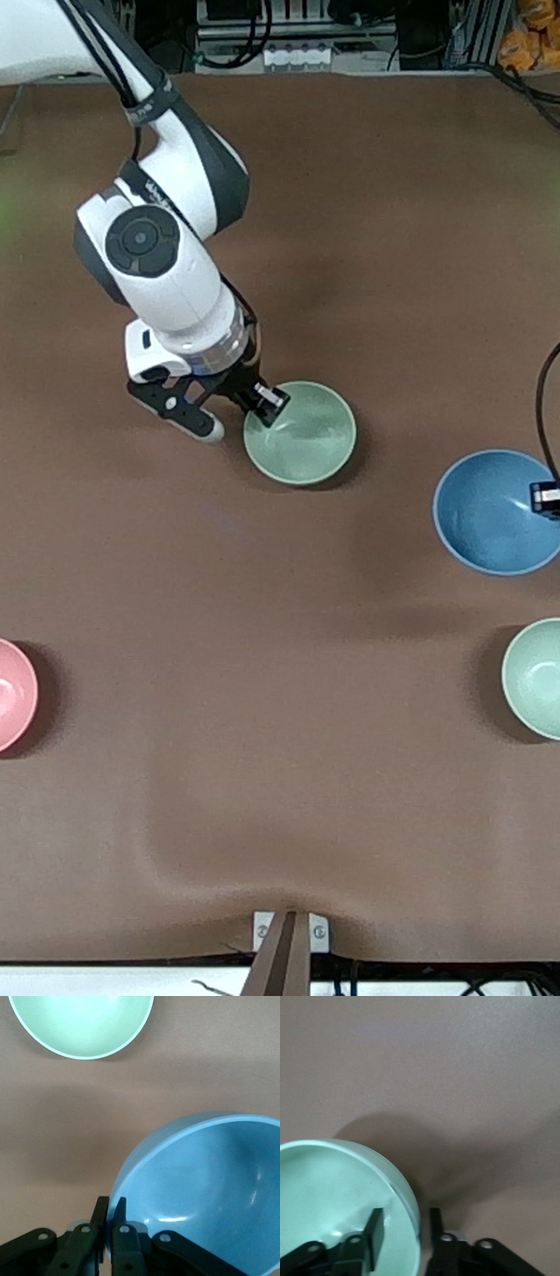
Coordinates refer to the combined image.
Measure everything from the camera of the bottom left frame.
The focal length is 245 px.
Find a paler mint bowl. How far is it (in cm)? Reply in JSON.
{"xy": [80, 1012], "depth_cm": 27.0}
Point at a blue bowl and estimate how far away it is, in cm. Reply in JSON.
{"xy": [226, 1187], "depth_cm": 18.7}
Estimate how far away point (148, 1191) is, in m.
0.183
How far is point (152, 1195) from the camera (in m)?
0.185
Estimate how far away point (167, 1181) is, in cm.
18.4
